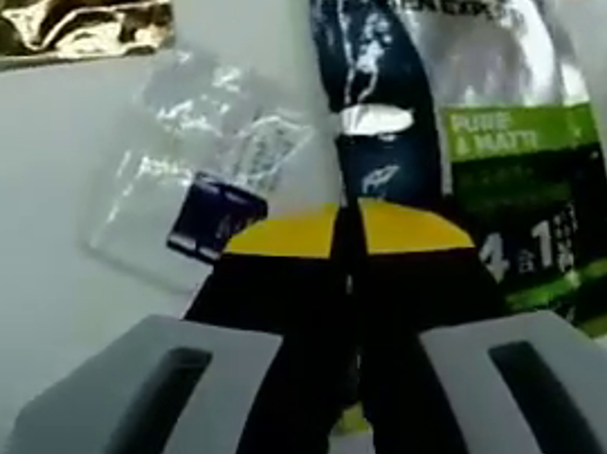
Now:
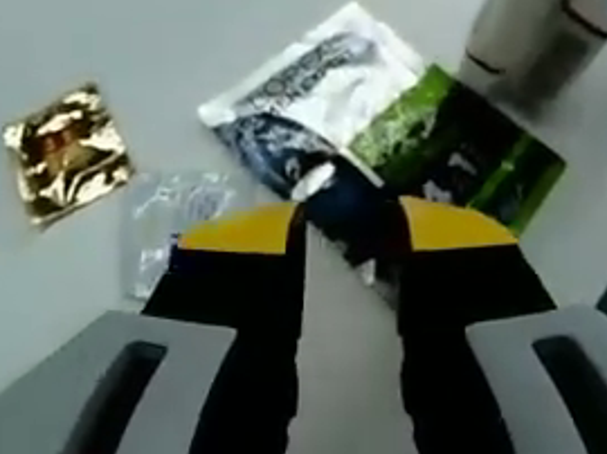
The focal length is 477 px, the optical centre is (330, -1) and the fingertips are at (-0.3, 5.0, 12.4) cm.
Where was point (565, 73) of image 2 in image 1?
out of view
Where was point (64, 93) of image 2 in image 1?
out of view
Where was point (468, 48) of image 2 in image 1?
out of view
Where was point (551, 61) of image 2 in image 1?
out of view
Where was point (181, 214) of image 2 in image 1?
[226, 149]
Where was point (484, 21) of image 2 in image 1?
out of view
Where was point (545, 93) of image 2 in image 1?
out of view
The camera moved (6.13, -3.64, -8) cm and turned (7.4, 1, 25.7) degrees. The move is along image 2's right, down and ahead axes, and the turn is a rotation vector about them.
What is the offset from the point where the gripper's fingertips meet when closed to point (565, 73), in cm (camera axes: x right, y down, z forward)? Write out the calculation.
Same point in image 1: out of view, so can't triangulate
Depth ≈ 20.8 cm
Right of the camera ≈ 11.3 cm
Down from the camera ≈ 3.5 cm
Offset = (right, down, depth) − fingertips = (11.3, 3.5, 20.8) − (-0.3, 5.0, 12.4) = (11.6, -1.5, 8.4) cm
Between the fingers? no
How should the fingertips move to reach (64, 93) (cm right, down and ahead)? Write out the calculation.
Same point in image 1: out of view, so can't triangulate
Depth ≈ 23.3 cm
Right of the camera ≈ -14.9 cm
Down from the camera ≈ 5.2 cm
Offset = (right, down, depth) − fingertips = (-14.9, 5.2, 23.3) − (-0.3, 5.0, 12.4) = (-14.6, 0.2, 10.9) cm
Between the fingers? no
